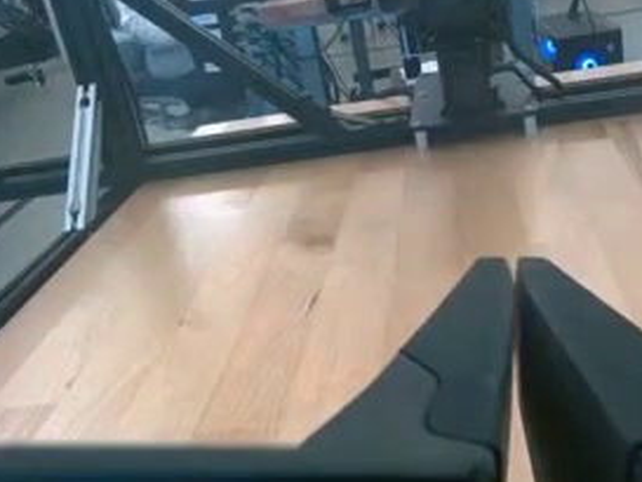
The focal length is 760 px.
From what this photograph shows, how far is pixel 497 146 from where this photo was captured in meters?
0.700

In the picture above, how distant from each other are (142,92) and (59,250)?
0.869 ft

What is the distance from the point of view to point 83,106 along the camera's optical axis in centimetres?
76.3

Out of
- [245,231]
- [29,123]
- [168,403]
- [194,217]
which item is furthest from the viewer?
[29,123]

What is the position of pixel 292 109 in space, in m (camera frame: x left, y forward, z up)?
(0.026, 0.768, 0.132)

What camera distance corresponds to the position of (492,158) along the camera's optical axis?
677 mm

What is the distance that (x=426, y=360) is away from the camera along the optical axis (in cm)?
7.8

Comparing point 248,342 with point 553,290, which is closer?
point 553,290

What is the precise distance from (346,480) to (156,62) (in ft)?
2.919

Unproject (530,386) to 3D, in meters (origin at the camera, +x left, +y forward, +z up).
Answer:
(-0.027, 0.096, -0.018)

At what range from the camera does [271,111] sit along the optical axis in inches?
36.64

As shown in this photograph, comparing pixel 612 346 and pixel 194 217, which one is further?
pixel 194 217

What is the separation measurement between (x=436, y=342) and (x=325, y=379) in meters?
0.351

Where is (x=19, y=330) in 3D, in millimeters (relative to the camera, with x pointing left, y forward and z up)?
(205, 570, -60)

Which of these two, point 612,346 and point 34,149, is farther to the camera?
point 34,149

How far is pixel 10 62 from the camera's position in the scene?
93.3 centimetres

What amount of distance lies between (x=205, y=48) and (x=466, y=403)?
2.387 feet

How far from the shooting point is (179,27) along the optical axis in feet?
2.456

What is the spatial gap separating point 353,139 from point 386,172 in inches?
3.26

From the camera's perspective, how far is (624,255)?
47.3 cm

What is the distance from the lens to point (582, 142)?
2.188 ft

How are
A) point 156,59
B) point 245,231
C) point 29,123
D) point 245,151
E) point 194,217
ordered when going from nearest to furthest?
point 245,231 < point 194,217 < point 245,151 < point 156,59 < point 29,123

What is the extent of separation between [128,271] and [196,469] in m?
0.599
